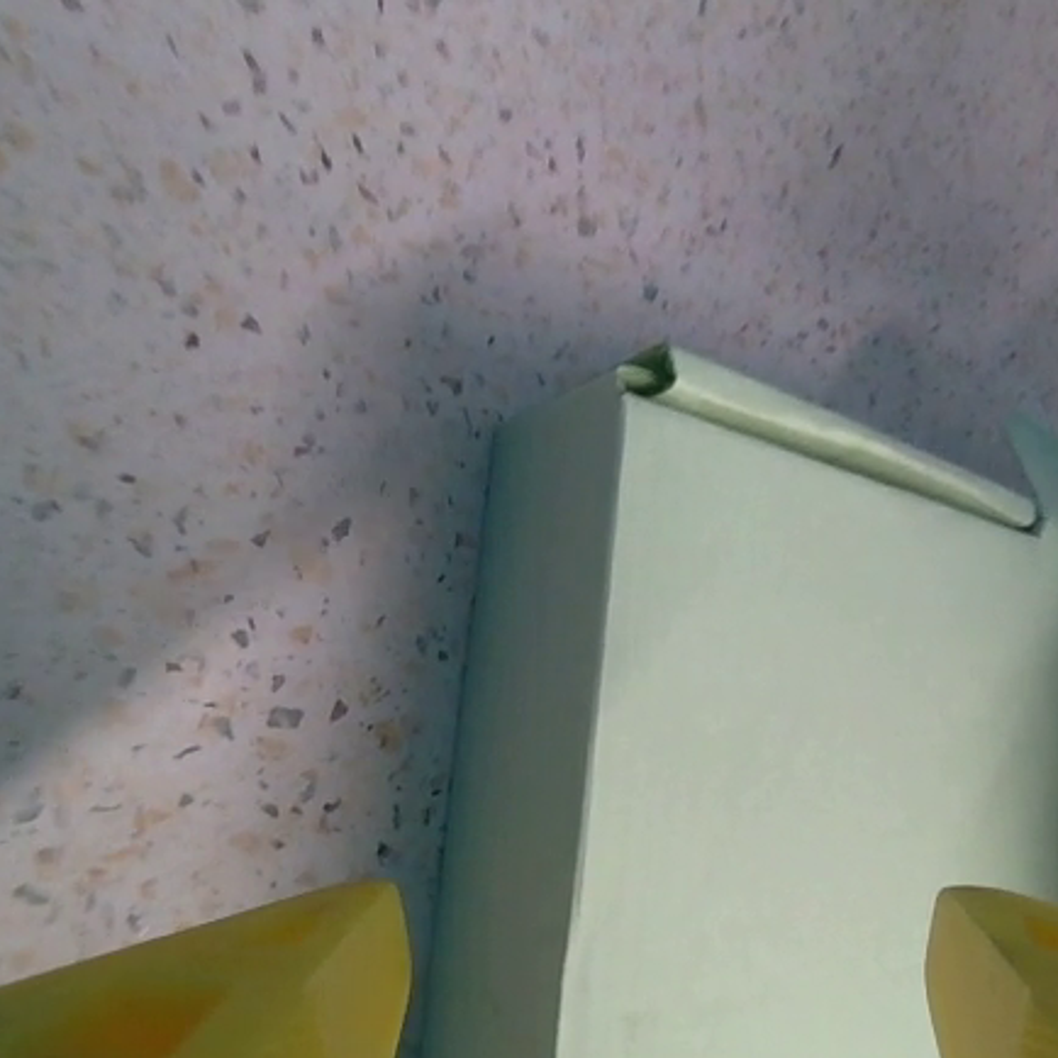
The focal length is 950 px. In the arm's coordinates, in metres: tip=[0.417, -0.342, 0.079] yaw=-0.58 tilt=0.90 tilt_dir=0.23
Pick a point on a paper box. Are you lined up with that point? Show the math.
Paper box: pixel (803, 681)
Going straight down, the gripper lands at: (388, 856)
Error right in the picture ≈ 0.045 m
Error up in the picture ≈ 0.026 m
Picture right, in the arm's axes = (cos(yaw), sin(yaw)) = (cos(-0.58), sin(-0.58)) = (0.836, -0.548)
Picture up, in the arm's axes = (-sin(yaw), cos(yaw)) = (0.548, 0.836)
Move = error right * picture right + error up * picture up = 0.045 * (0.836, -0.548) + 0.026 * (0.548, 0.836) = (0.052, -0.003) m
New position = tip + move = (0.417, -0.342) + (0.052, -0.003) = (0.469, -0.345) m
Distance to move = sqrt(0.052^2 + (-0.003)^2) = 0.052 m
Lined up (within 0.02 m)? 0.052 >= 0.02, so no
